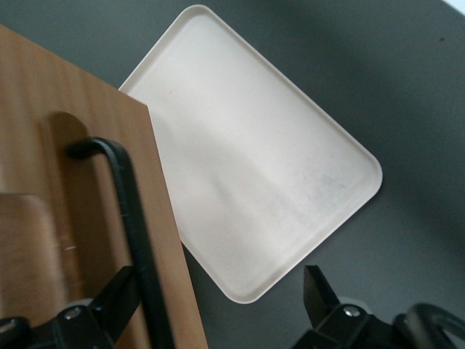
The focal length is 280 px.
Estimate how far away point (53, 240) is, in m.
0.14
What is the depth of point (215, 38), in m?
0.42
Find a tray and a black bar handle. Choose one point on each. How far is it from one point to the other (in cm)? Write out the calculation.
Tray: at (265, 176), depth ≈ 39.0 cm
Black bar handle: at (84, 148), depth ≈ 15.8 cm
Offset in the image plane ≈ 12.8 cm
Depth offset = 39.0 - 15.8 = 23.2 cm
Distance = √(offset in the image plane² + depth offset²) = √(12.8² + 23.2²) = 26.5 cm
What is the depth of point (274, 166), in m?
0.39
